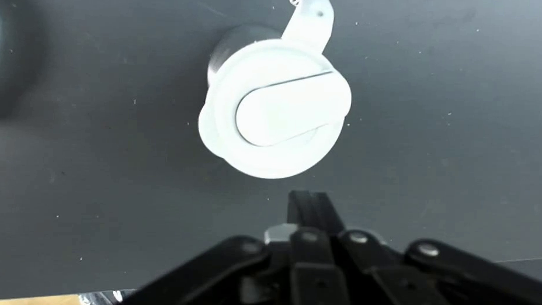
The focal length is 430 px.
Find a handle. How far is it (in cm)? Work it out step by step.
Location: (315, 22)
Opposite edges: (292, 16), (333, 23)
Size in pixels = sqrt((333 - 292)^2 + (23 - 16)^2) = 42 px
True size ≈ 2.6 cm
Distance from the camera = focal length * true size / size in pixels = 430 * 2.6 / 42 = 26.6 cm
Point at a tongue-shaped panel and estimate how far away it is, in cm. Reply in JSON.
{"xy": [295, 107], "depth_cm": 25.9}
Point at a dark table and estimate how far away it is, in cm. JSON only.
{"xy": [120, 229], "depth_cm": 56.2}
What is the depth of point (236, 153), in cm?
27.1
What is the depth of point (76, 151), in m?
0.525
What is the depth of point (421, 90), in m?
0.503
